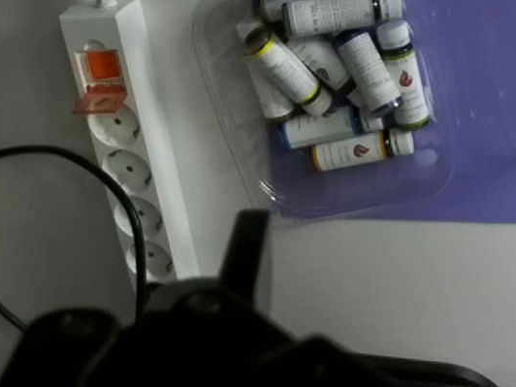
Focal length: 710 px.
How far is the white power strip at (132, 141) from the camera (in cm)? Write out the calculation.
Real size: about 5.8 cm
Edges: (94, 150), (169, 134)
Size in pixels = sqrt((169 - 94)^2 + (150 - 134)^2) = 77 px
Distance = focal length * real size / size in pixels = 710 * 5.8 / 77 = 53.5 cm
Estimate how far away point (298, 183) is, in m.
0.590
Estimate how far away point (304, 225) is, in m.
0.609
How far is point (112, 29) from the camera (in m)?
0.505
